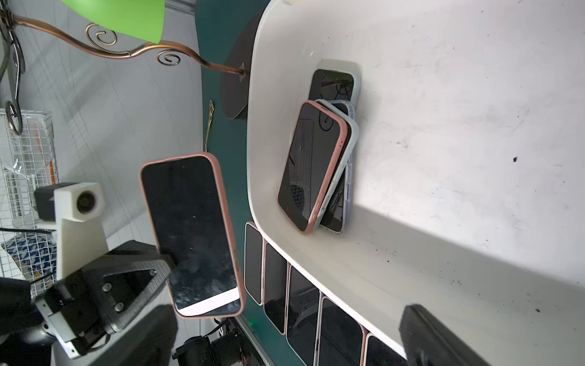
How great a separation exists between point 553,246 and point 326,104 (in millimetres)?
219

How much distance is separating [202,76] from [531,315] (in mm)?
753

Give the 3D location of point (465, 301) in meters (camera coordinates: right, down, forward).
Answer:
(0.151, 0.097, 0.220)

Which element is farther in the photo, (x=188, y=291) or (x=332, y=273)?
(x=332, y=273)

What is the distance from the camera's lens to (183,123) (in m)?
0.700

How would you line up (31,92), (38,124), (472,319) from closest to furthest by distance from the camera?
(472,319)
(38,124)
(31,92)

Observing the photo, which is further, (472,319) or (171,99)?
(171,99)

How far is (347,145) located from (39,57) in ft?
2.309

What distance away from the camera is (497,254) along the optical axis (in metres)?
0.205

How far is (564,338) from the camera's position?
174 millimetres

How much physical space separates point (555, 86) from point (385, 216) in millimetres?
159

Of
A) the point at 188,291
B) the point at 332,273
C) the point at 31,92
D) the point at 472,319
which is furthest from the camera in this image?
the point at 31,92

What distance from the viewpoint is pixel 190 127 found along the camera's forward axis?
71.2 cm

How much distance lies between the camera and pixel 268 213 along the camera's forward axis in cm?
35.2

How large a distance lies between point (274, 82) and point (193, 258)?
0.224m

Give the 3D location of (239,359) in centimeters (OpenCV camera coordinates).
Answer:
(-12.8, 39.1, 57.4)

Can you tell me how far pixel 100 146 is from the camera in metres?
0.604

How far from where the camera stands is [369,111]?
0.282m

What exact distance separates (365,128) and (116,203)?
67.9 cm

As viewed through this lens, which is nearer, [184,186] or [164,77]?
[184,186]

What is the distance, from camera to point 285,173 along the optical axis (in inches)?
13.47

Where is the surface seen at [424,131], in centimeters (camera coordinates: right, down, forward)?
(12.6, -4.6, 24.0)

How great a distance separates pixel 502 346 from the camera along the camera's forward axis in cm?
18.4
